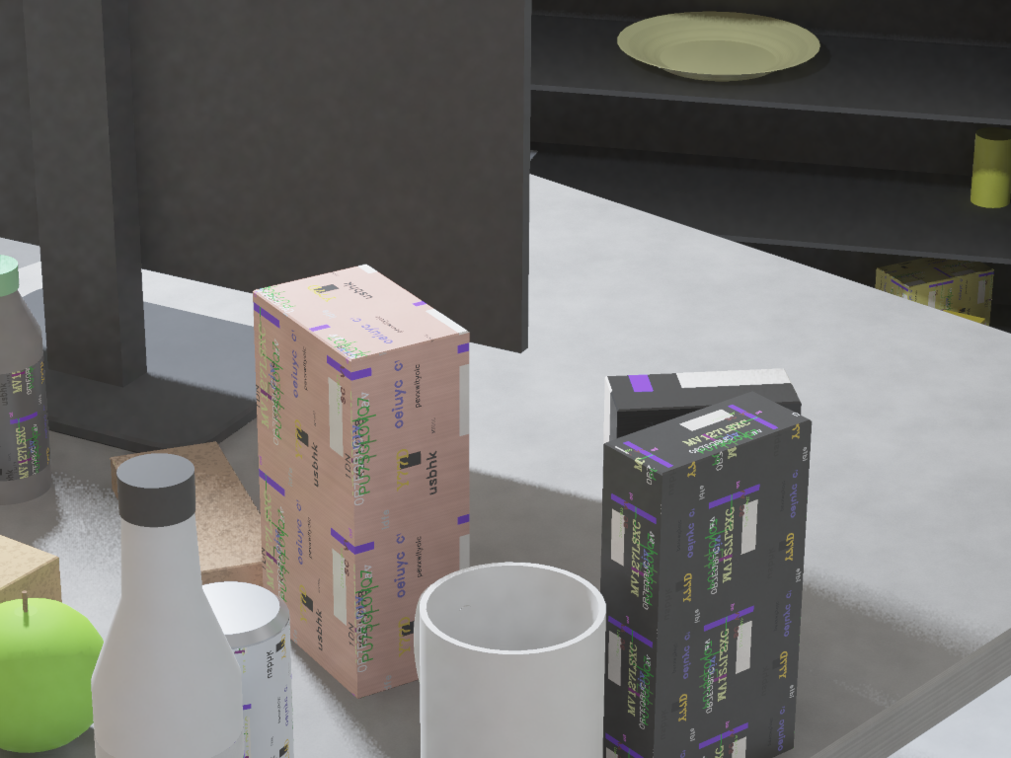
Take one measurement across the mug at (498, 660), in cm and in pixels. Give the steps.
Actual size ≈ 8.4 cm
Edge pixels: (415, 660), (604, 660)
Size in pixels = 604 − 415 = 189 px
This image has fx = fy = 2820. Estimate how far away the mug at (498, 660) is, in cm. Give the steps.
Distance = focal length × actual size / size in pixels = 2820 × 8.4 / 189 = 125.3 cm
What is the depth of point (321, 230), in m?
1.603
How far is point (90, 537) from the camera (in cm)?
153.2
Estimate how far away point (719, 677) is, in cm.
128.9
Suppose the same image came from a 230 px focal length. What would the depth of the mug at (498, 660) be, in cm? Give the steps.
Distance = focal length × actual size / size in pixels = 230 × 8.4 / 189 = 10.2 cm
